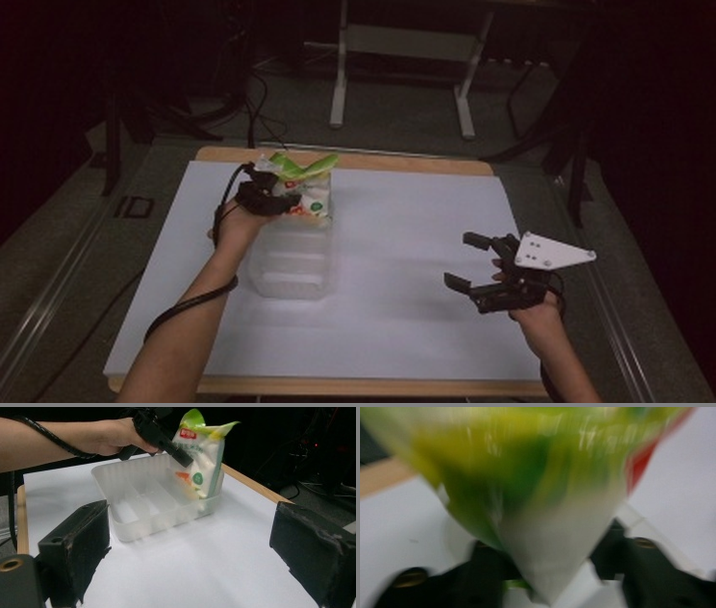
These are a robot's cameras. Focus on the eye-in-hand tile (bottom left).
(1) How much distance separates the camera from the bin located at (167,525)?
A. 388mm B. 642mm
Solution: A
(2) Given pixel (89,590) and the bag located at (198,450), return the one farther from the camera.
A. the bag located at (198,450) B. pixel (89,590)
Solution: A
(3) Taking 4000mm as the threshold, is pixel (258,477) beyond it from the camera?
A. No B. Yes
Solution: A
